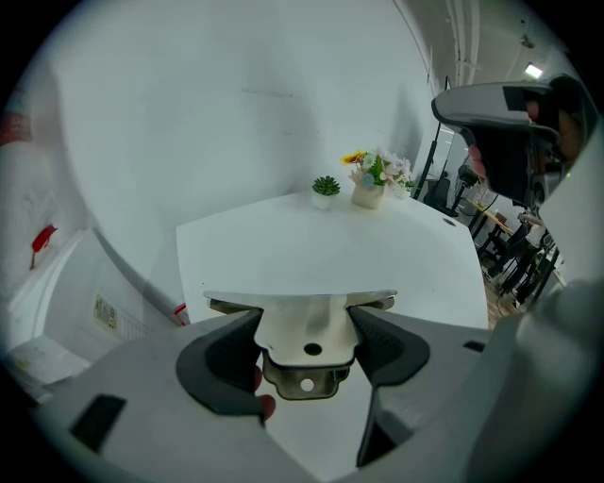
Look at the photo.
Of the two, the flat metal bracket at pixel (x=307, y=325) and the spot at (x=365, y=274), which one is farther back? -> spot at (x=365, y=274)
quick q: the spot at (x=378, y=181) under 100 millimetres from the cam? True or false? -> False.
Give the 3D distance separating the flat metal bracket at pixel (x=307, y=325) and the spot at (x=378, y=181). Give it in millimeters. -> 398
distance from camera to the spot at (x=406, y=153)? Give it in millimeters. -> 1183
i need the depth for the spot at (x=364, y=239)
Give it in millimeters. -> 296
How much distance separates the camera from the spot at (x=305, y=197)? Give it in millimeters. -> 451
